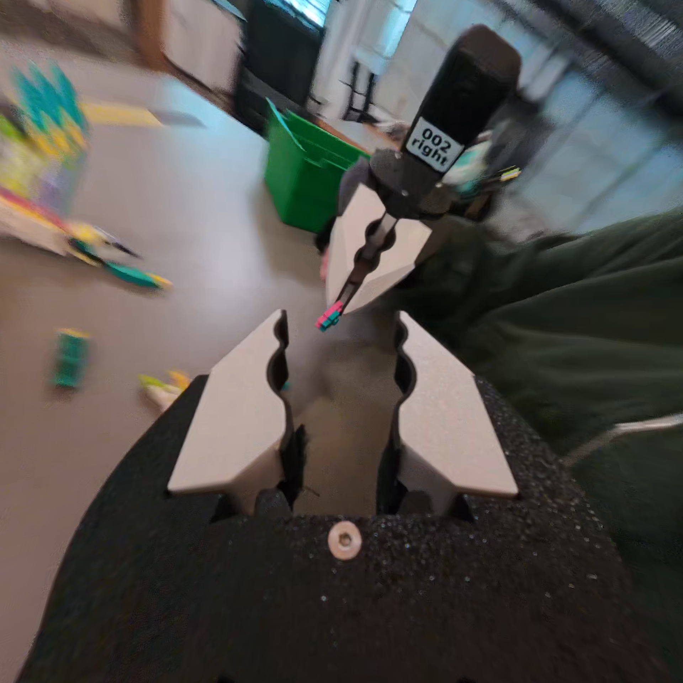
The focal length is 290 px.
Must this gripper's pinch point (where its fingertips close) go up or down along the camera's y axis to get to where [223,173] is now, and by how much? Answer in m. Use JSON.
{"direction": "up", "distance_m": 0.251}

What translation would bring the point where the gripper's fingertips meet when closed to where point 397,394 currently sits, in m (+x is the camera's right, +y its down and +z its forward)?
(0.056, 0.068, 0.133)

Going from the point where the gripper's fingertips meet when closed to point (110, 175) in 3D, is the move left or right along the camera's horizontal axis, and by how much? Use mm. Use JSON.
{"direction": "left", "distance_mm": 251}

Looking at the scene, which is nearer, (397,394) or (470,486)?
(470,486)

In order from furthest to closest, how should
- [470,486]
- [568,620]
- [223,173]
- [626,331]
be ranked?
[223,173] → [626,331] → [470,486] → [568,620]

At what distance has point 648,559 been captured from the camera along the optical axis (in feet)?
0.421

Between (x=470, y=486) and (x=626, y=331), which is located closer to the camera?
(x=470, y=486)

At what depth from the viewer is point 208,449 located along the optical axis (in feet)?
0.226

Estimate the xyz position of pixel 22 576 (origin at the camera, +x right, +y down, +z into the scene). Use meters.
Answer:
(-0.126, 0.093, 0.113)

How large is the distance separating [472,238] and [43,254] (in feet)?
1.329

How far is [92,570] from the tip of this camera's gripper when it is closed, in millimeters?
124

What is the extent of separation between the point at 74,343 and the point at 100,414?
1.90 inches

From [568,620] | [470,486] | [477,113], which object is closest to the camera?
[568,620]

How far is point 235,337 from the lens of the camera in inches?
9.53

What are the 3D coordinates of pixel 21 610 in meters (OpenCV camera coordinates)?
(-0.121, 0.101, 0.108)

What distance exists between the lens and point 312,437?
0.689 feet

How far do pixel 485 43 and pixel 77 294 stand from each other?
11.86 inches

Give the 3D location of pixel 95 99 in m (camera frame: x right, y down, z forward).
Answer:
(-0.355, -0.349, 0.413)

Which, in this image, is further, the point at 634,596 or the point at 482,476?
the point at 634,596

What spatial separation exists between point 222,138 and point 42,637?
69.8cm

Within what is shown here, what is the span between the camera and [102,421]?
0.159m

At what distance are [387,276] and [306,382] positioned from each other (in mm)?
113

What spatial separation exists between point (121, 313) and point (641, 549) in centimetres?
32.8

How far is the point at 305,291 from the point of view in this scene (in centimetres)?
33.6

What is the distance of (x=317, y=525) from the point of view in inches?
2.03

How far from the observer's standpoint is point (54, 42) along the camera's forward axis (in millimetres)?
2257

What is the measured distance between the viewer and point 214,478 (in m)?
0.063
